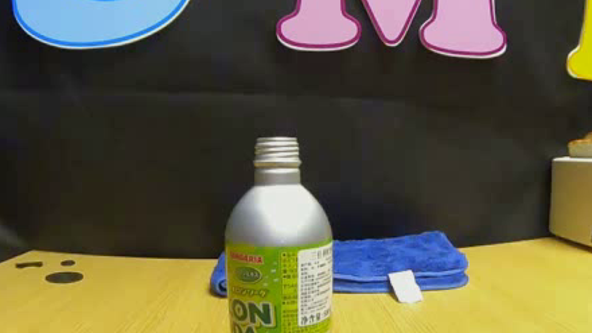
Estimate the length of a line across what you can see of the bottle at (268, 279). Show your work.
Physical span ≈ 5.9 cm
Opposite edges: (228, 281), (333, 278)
Apparent span = √((333 - 228)² + (281 - 278)²) = 105 px
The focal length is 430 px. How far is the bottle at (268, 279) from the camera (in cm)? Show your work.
Depth = focal length × physical span / apparent span = 430 × 5.9 / 105 = 24.2 cm
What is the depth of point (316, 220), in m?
0.233
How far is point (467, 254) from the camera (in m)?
0.637
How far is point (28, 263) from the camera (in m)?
0.547
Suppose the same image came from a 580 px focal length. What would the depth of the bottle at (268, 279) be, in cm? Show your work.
Depth = focal length × physical span / apparent span = 580 × 5.9 / 105 = 32.6 cm
